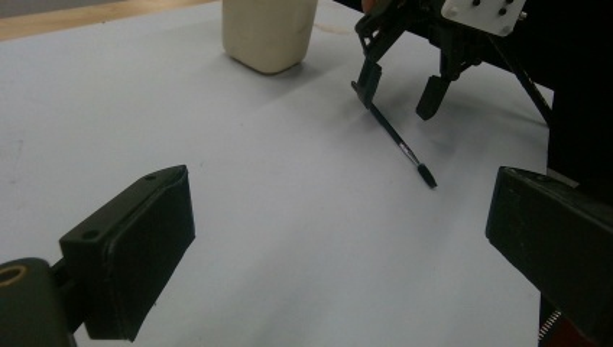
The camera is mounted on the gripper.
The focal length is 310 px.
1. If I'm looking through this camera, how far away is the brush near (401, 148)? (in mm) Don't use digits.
three hundred three millimetres
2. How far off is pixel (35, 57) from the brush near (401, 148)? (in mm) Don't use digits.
three hundred fifty-six millimetres
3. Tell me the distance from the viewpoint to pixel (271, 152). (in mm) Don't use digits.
two hundred sixty-three millimetres
